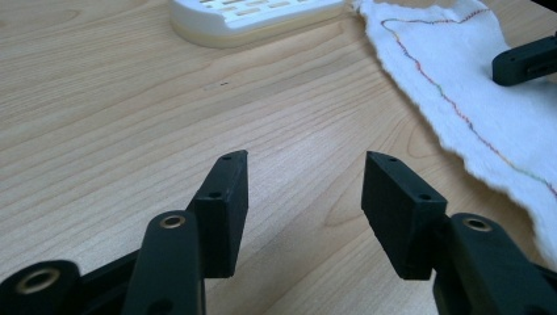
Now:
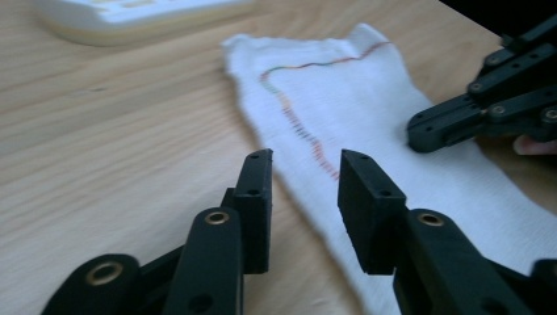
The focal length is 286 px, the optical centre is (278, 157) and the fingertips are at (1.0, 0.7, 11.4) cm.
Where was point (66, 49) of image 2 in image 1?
[195, 51]
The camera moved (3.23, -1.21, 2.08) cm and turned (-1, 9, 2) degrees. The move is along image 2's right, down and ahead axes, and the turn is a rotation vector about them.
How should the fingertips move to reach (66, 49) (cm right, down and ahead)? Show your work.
Match in image 1: (195, 51)
Lens distortion: small
With the camera's turn undone = (195, 51) rotated by (1, -9, -2) degrees = (139, 42)
Disparity in x = 139 - 66 = 73 px
Pixels from centre = 139 - 278 = -139 px
Depth = (focal length * move right - pixels from centre * move ahead) / disparity = (286 * 3.23 - (-139) * 2.08) / 73 = (923.78 - (-289.12)) / 73 = 1212.9 / 73 = 16.6 cm
Right of the camera ~ -12.5 cm
Down from the camera ~ -6.4 cm
From the fingertips = (right, down, depth) - fingertips = (-12.5, -6.4, 16.6) - (1.0, 0.7, 11.4) = (-13.5, -7.1, 5.2) cm
Would the fingertips close on that exact spot? no
